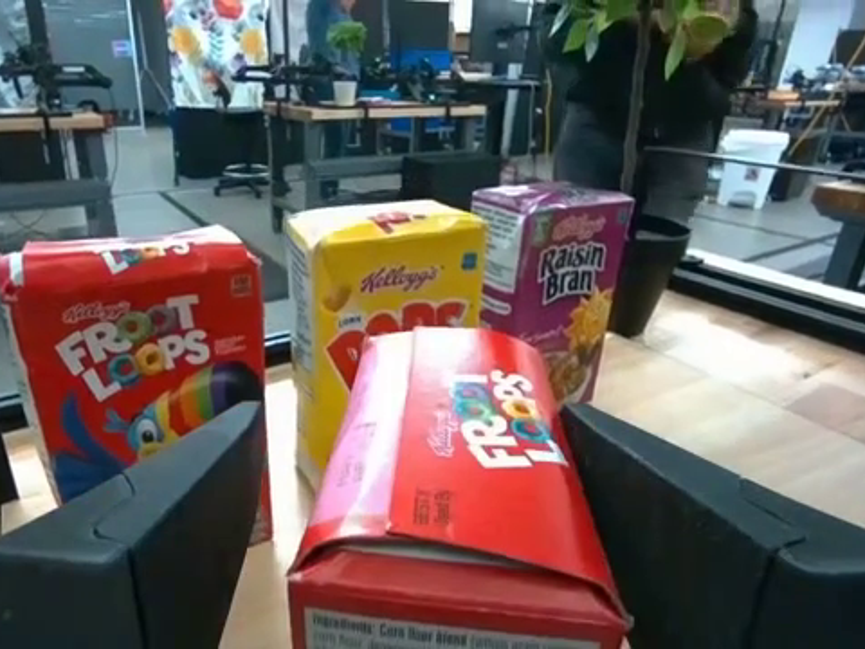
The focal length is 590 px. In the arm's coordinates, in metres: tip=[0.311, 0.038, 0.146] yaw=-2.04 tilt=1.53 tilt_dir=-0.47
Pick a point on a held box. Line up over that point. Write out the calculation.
Held box: at (453, 449)
Going straight down, the gripper lands at: (419, 431)
Error right in the image ≈ 0.002 m
Error up in the image ≈ -0.020 m
Image right, in the arm's axes = (cos(yaw), sin(yaw)) = (cos(-2.04), sin(-2.04)) = (-0.452, -0.892)
Image up, in the arm's axes = (-sin(yaw), cos(yaw)) = (0.892, -0.452)
Move = error right × image right + error up × image up = 0.002 × (-0.452, -0.892) + (-0.020) × (0.892, -0.452) = (-0.019, 0.007) m
New position = tip + move = (0.311, 0.038) + (-0.019, 0.007) = (0.292, 0.045) m
Distance to move = √((-0.019)² + 0.007²) = 0.02025 m
Lined up before the move (within 0.02 m)? 0.02025 ≥ 0.02, so no
